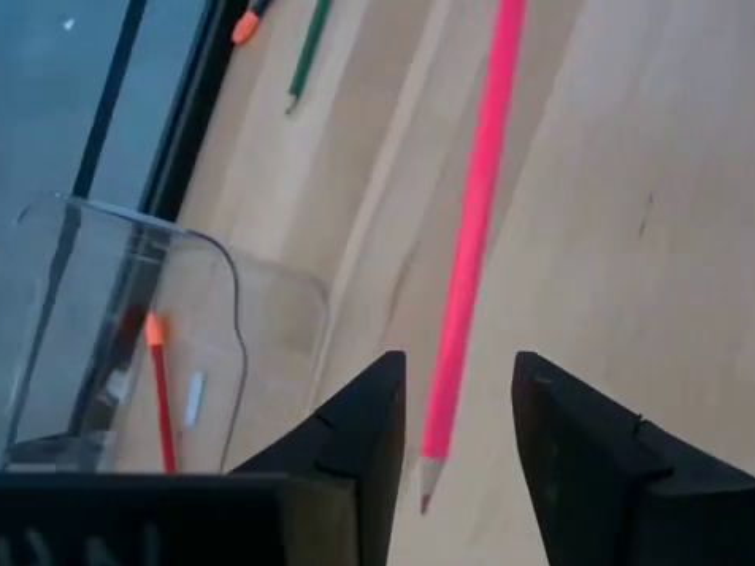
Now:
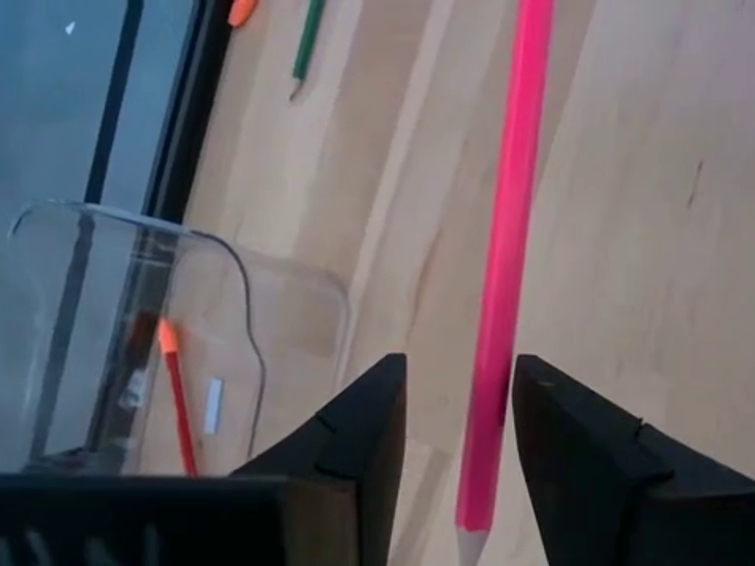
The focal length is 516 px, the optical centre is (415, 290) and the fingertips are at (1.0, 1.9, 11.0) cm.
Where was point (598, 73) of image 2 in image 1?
[566, 109]
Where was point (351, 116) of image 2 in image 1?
[341, 133]
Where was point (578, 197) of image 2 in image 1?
[542, 218]
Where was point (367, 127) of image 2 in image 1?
[355, 144]
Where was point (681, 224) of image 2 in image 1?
[631, 248]
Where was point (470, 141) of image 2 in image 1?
[449, 163]
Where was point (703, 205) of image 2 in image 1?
[651, 232]
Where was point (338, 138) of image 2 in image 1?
[328, 153]
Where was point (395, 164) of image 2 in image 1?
[380, 179]
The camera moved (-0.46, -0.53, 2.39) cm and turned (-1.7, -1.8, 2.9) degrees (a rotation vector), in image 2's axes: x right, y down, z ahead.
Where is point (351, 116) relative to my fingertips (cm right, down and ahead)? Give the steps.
Same point in image 1: (341, 133)
Lens distortion: small
Without the rotation = (341, 133) rotated by (1.7, 1.8, -2.9) degrees = (349, 120)
Disparity in y = 120 - 116 = 4 px, too small to triangulate
Estimated depth ≈ 32.3 cm
Right of the camera = (x - centre x) · depth / focal length = (351 - 415) · 32.3 / 516 = -4.0 cm
Down from the camera = (y - centre y) · depth / focal length = (116 - 290) · 32.3 / 516 = -10.9 cm
Offset = (right, down, depth) - fingertips = (-4.0, -10.9, 32.3) - (1.0, 1.9, 11.0) = (-5.0, -12.8, 21.3) cm
Would closing now pinch that exact spot? no
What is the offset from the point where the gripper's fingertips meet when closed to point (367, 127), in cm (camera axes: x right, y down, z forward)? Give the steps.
Same point in image 1: (355, 144)
Lens distortion: small
Without the rotation = (355, 144) rotated by (1.7, 1.8, -2.9) degrees = (363, 131)
Disparity in x = 363 - 367 = -4 px, too small to triangulate
Estimated depth ≈ 31.9 cm
Right of the camera = (x - centre x) · depth / focal length = (367 - 415) · 31.9 / 516 = -3.0 cm
Down from the camera = (y - centre y) · depth / focal length = (127 - 290) · 31.9 / 516 = -10.1 cm
Offset = (right, down, depth) - fingertips = (-3.0, -10.1, 31.9) - (1.0, 1.9, 11.0) = (-4.0, -12.0, 20.9) cm
Would closing now pinch that exact spot? no
